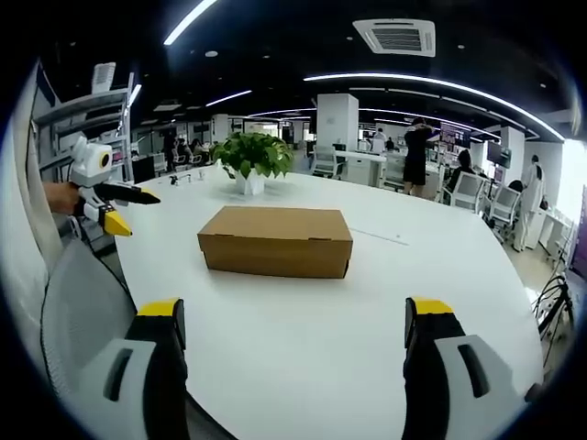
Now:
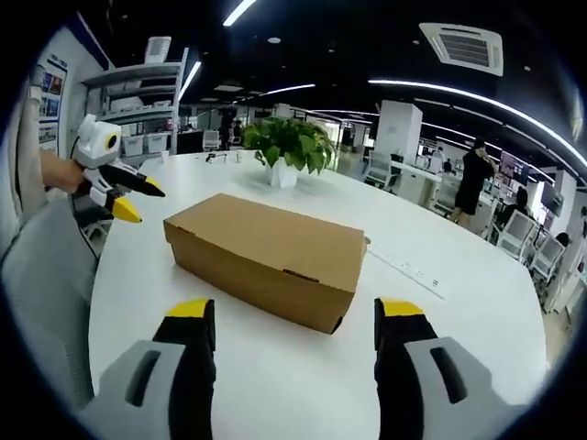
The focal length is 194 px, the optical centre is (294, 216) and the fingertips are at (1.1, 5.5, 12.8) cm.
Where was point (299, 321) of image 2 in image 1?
[318, 276]
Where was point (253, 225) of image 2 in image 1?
[270, 221]
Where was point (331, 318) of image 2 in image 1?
[342, 263]
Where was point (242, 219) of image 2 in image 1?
[259, 219]
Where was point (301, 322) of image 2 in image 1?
[320, 276]
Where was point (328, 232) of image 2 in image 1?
[319, 214]
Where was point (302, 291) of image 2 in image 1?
[321, 249]
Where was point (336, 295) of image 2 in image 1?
[342, 245]
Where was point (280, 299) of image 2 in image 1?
[305, 262]
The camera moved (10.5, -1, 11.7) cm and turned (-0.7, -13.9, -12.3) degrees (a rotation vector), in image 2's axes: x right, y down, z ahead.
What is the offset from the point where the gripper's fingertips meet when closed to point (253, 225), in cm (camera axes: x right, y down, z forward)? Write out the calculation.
Same point in image 1: (270, 221)
Lens distortion: small
With the camera's turn undone = (270, 221) rotated by (0.7, 13.9, 12.3) degrees = (317, 218)
Shift in x = 317 - 253 = 64 px
Pixels from centre = 317 - 294 = 23 px
Depth = (focal length * move right - pixels from centre * move ahead) / shift = (194 * 10.5 - 23 * 11.7) / 64 = (2037 - 269.1) / 64 = 1767.9 / 64 = 27.6 cm
Right of the camera = (x - centre x) * depth / focal length = (253 - 294) * 27.6 / 194 = -5.8 cm
Down from the camera = (y - centre y) * depth / focal length = (225 - 216) * 27.6 / 194 = 1.3 cm
Offset = (right, down, depth) - fingertips = (-5.8, 1.3, 27.6) - (1.1, 5.5, 12.8) = (-6.9, -4.2, 14.8) cm
Between the fingers? no
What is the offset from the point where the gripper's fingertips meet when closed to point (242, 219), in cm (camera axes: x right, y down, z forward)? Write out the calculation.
Same point in image 1: (259, 219)
Lens distortion: small
With the camera's turn undone = (259, 219) rotated by (0.7, 13.9, 12.3) degrees = (307, 214)
Shift in x = 307 - 242 = 65 px
Pixels from centre = 307 - 294 = 13 px
Depth = (focal length * move right - pixels from centre * move ahead) / shift = (194 * 10.5 - 13 * 11.7) / 65 = (2037 - 152.1) / 65 = 1884.9 / 65 = 29.0 cm
Right of the camera = (x - centre x) * depth / focal length = (242 - 294) * 29.0 / 194 = -7.8 cm
Down from the camera = (y - centre y) * depth / focal length = (219 - 216) * 29.0 / 194 = 0.4 cm
Offset = (right, down, depth) - fingertips = (-7.8, 0.4, 29.0) - (1.1, 5.5, 12.8) = (-8.9, -5.1, 16.2) cm
Between the fingers? no
